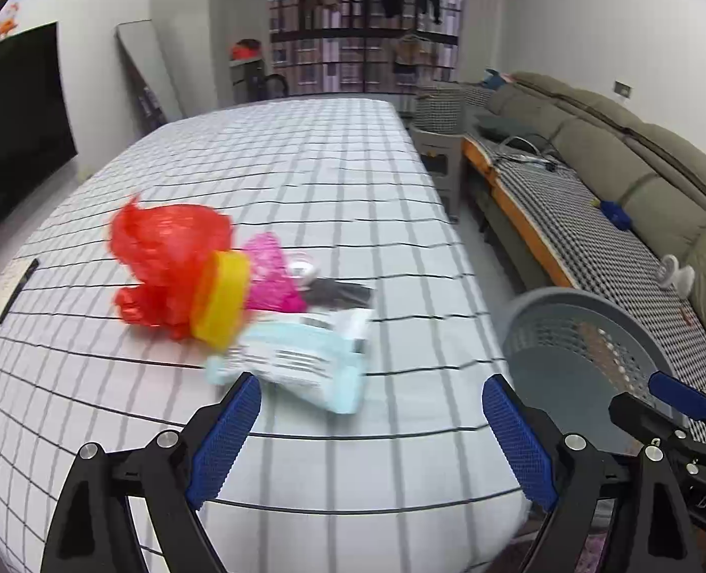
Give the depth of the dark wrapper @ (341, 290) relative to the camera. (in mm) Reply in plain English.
The camera is separated from the dark wrapper @ (341, 290) by 238 mm.

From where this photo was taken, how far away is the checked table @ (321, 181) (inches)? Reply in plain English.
The checked table @ (321, 181) is at a depth of 16.3 in.

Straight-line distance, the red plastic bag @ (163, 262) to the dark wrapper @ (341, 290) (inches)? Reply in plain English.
The distance from the red plastic bag @ (163, 262) to the dark wrapper @ (341, 290) is 5.2 in.

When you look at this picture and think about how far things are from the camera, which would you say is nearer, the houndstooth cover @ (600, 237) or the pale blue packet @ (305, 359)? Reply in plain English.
Of the pale blue packet @ (305, 359) and the houndstooth cover @ (600, 237), the one nearer the lens is the pale blue packet.

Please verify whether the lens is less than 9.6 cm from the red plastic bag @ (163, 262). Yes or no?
No.

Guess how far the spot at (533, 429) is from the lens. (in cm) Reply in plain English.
The spot at (533, 429) is at a depth of 7.2 cm.

